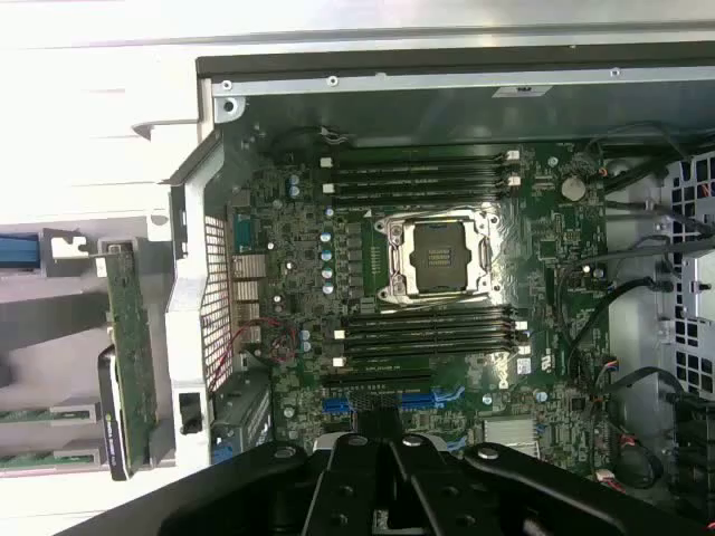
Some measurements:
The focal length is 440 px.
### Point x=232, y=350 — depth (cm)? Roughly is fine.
32

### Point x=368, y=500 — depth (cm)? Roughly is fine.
8

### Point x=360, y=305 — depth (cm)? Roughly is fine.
36

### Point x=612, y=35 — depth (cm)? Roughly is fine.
37

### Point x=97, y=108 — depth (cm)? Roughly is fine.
37

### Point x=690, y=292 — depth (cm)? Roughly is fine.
35

